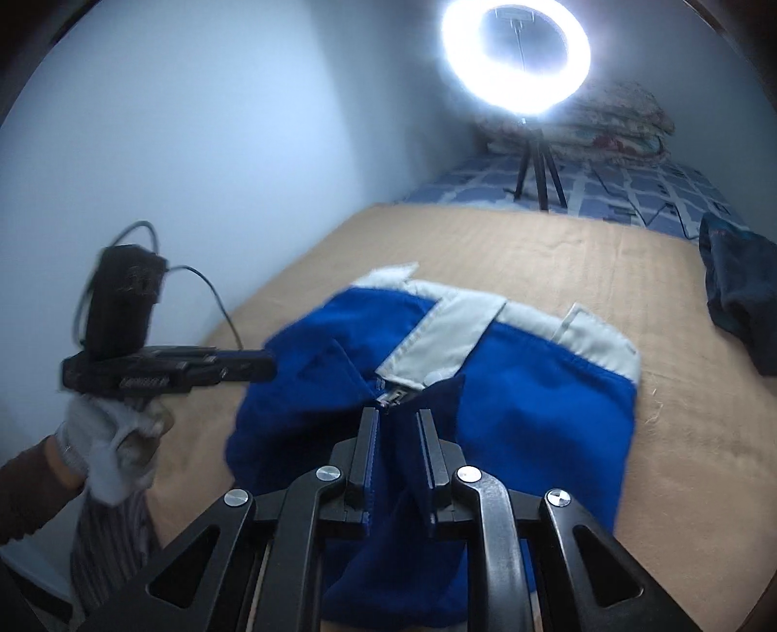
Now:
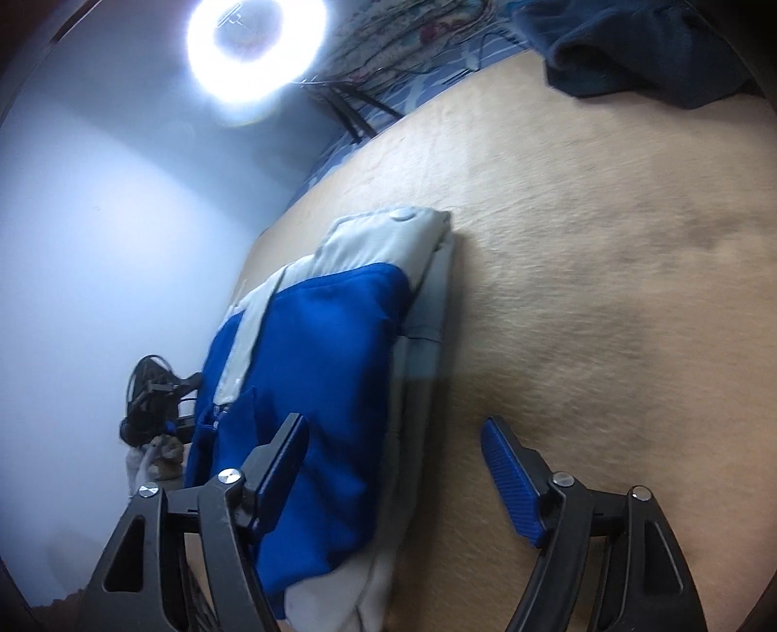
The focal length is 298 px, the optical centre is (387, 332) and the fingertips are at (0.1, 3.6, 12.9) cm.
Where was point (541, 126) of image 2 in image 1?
[688, 328]
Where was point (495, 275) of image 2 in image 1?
[655, 417]
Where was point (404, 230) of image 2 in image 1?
[635, 363]
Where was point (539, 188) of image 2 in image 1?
[682, 377]
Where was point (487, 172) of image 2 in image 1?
[654, 337]
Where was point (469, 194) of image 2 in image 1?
[642, 347]
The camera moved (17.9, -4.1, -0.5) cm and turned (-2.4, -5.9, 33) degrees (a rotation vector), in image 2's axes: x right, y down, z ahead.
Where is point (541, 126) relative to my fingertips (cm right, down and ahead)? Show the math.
Same point in image 1: (688, 328)
Lens distortion: too large to triangulate
Depth ≈ 16.6 cm
Right of the camera ≈ 11.9 cm
Down from the camera ≈ -16.0 cm
Offset = (right, down, depth) - fingertips = (11.9, -16.0, 16.6) - (0.1, 3.6, 12.9) = (11.8, -19.6, 3.7) cm
Between the fingers? no
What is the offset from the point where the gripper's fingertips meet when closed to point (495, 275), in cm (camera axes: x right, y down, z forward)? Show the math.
Same point in image 1: (655, 417)
Lens distortion: too large to triangulate
Depth ≈ 14.7 cm
Right of the camera ≈ 5.7 cm
Down from the camera ≈ -3.0 cm
Offset = (right, down, depth) - fingertips = (5.7, -3.0, 14.7) - (0.1, 3.6, 12.9) = (5.6, -6.6, 1.8) cm
Between the fingers? no
